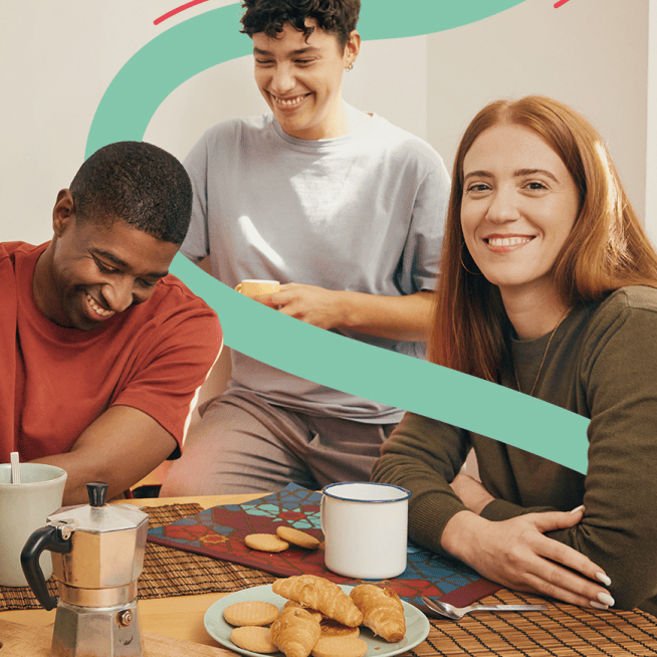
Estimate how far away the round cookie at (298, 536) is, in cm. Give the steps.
Opposite edges: (276, 529), (319, 545)
Actual span ≈ 5.4 cm
Span in the image = √((319 − 276)² + (545 − 529)²) = 46 px
Focal length ≈ 840 px
Distance = focal length × actual span ÷ span in the image = 840 × 5.4 ÷ 46 = 98.6 cm
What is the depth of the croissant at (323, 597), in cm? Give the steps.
Opposite edges: (275, 580), (362, 620)
Actual span ≈ 8.4 cm
Span in the image = √((362 − 275)² + (620 − 580)²) = 96 px
Distance = focal length × actual span ÷ span in the image = 840 × 8.4 ÷ 96 = 73.5 cm
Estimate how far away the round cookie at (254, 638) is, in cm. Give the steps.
Opposite edges: (230, 638), (272, 640)
Actual span ≈ 3.5 cm
Span in the image = √((272 − 230)² + (640 − 638)²) = 42 px
Distance = focal length × actual span ÷ span in the image = 840 × 3.5 ÷ 42 = 70.0 cm
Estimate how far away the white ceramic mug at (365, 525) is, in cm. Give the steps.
Opposite edges: (365, 482), (365, 578)
Actual span ≈ 10.2 cm
Span in the image = 578 − 482 = 96 px
Distance = focal length × actual span ÷ span in the image = 840 × 10.2 ÷ 96 = 89.2 cm
